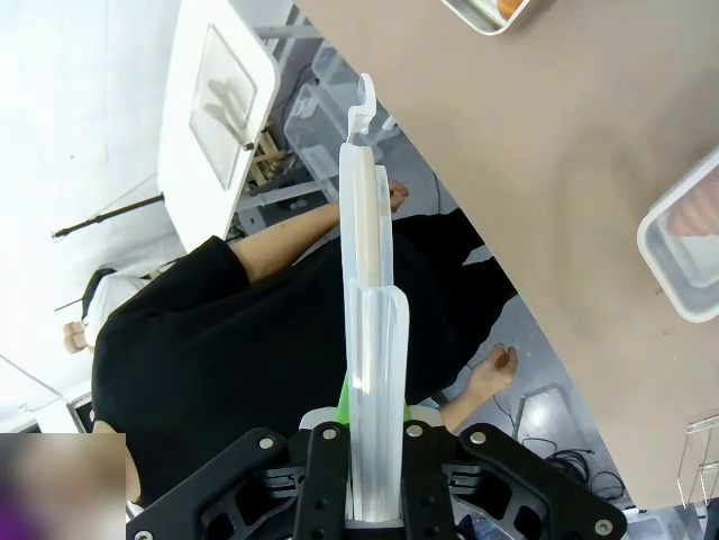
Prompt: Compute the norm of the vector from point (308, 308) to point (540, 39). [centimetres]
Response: Roughly 48.8 cm in a straight line.

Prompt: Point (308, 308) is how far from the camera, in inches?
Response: I'd say 24.0 in.

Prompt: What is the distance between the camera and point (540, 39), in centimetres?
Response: 39.0 cm or so.

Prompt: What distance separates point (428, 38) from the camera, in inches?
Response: Estimated at 19.7 in.

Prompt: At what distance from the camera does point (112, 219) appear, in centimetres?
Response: Estimated at 241.2 cm.

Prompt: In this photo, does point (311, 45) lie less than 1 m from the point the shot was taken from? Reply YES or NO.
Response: NO.

